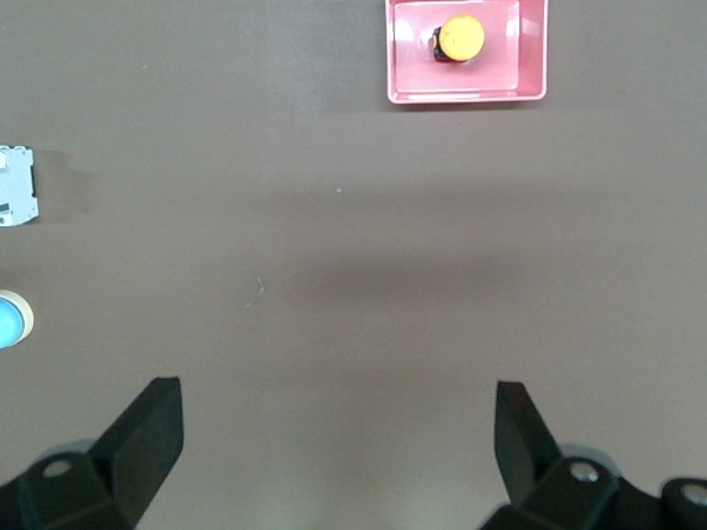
Query: Can the hand, opened 20 mm, get around the yellow button? Return a boolean.
Result: False
Query: Is the yellow button farther from the camera than the pink box, or is it the other way around?
Result: pink box
